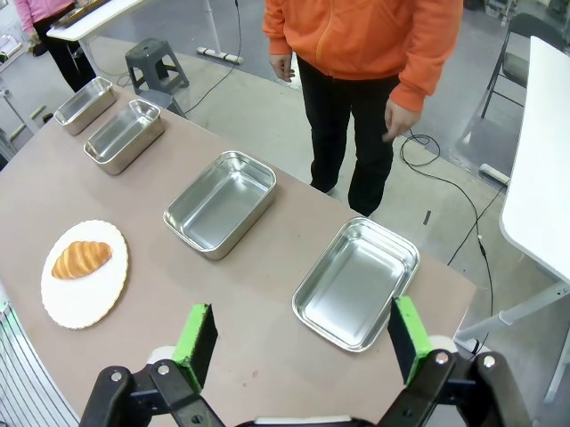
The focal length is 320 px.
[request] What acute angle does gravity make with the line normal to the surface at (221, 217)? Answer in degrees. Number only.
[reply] 2
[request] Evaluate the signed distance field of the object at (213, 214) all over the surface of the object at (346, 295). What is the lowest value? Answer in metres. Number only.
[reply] 0.124
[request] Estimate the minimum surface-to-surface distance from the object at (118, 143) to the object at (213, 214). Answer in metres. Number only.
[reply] 0.192
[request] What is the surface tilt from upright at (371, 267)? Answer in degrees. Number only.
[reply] 88
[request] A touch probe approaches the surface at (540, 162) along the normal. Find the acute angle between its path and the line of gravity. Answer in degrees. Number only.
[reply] 1
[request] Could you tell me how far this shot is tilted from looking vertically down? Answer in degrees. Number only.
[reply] 31
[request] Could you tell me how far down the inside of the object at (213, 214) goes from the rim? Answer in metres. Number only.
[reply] 0.051
